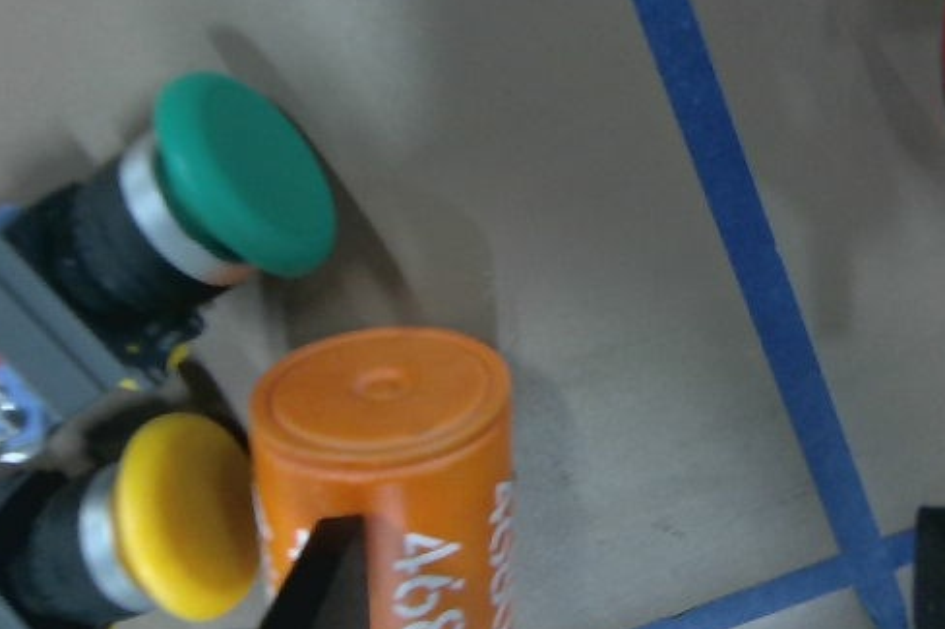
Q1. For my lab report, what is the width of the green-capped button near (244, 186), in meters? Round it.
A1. 0.04 m

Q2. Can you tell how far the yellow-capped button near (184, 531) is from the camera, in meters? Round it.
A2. 0.17 m

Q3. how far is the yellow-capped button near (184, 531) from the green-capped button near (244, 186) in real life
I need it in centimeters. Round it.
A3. 7 cm

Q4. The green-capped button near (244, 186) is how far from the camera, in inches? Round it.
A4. 6 in

